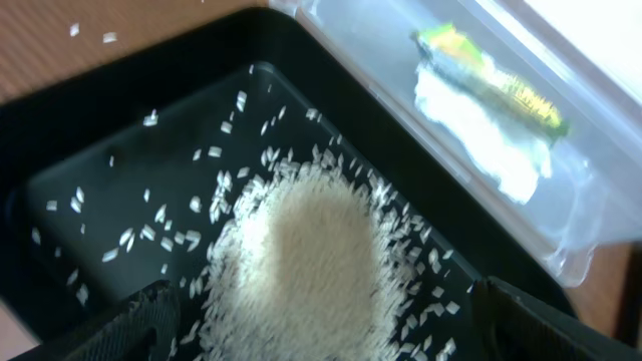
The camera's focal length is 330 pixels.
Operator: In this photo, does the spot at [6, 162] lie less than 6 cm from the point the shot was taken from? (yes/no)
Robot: no
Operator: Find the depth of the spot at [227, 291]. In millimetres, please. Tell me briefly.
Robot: The camera sees the spot at [227, 291] at a depth of 165 mm.
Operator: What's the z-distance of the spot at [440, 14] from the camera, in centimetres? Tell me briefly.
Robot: From the viewpoint of this photo, the spot at [440, 14] is 34.1 cm away.
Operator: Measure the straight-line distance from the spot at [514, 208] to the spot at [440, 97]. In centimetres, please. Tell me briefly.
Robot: The spot at [440, 97] lies at a distance from the spot at [514, 208] of about 10.1 cm.
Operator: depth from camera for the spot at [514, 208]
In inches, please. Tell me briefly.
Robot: The camera is separated from the spot at [514, 208] by 9.8 in.
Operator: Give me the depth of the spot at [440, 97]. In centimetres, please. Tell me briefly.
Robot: The spot at [440, 97] is at a depth of 24.8 cm.
